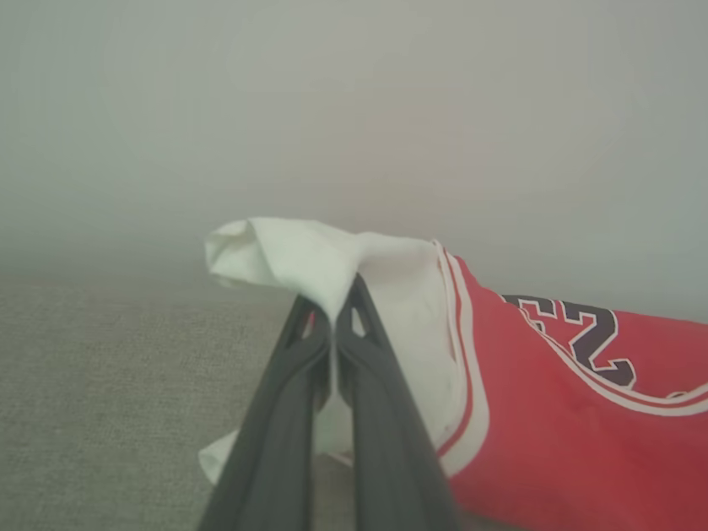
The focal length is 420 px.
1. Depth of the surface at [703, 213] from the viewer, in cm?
41.1 cm
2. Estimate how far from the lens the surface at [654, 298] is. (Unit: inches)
18.9 in
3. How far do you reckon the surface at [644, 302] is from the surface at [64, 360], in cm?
56.9 cm
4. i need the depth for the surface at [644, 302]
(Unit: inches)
19.1 in
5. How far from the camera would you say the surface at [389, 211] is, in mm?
405 mm
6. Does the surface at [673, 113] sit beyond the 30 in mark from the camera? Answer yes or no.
No
